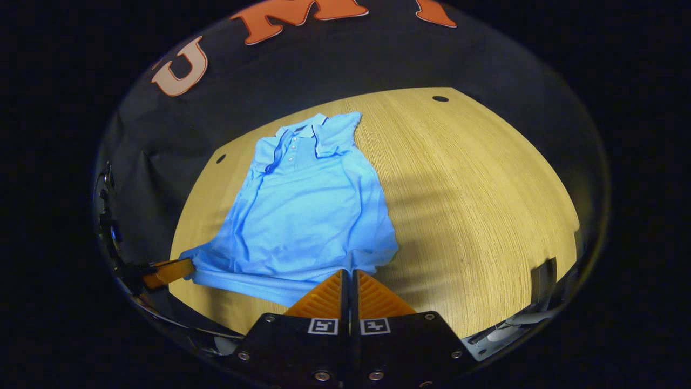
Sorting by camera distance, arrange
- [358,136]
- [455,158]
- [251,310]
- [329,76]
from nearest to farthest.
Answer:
[251,310] → [455,158] → [358,136] → [329,76]

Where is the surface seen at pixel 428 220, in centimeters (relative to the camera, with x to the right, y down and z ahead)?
(10.5, 3.2, 20.4)

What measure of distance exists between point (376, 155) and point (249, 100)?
1.705 ft

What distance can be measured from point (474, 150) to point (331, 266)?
325mm

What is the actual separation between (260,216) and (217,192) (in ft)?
0.807

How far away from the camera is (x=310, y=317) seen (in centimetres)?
7.4

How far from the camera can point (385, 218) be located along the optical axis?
22.1 centimetres

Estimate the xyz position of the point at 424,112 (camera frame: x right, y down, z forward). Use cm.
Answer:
(19.4, -24.5, 35.2)

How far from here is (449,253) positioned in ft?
0.563

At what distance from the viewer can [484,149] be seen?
0.780 ft

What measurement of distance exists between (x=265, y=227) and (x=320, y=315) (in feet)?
0.733

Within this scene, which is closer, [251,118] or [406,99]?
[406,99]

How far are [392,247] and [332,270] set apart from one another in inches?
3.02

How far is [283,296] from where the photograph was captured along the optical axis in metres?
0.173

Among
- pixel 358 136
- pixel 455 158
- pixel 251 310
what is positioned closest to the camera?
pixel 251 310

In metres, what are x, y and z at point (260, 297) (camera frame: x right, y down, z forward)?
(-0.117, 0.152, 0.176)

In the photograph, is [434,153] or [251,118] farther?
[251,118]

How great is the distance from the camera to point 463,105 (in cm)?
34.2

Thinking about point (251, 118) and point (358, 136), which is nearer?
point (358, 136)

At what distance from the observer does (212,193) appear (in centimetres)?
40.3

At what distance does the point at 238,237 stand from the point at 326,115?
43.7 centimetres

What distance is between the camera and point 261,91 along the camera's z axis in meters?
0.420

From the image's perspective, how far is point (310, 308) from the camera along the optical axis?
3.32 inches
